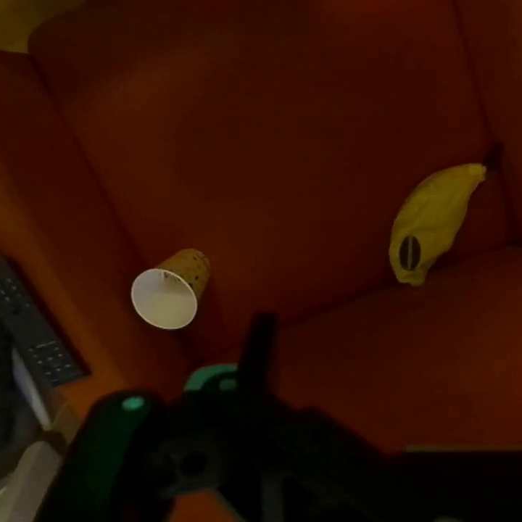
Prompt: Tell me if the cup at pixel (167, 288) would slide into a 21 cm opening without touching the sides. Return JSON.
Response: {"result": true}

Prompt: How far off is the cup at pixel (167, 288) from whoever took this picture? Use cm. Return JSON.
Response: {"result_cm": 71.3}

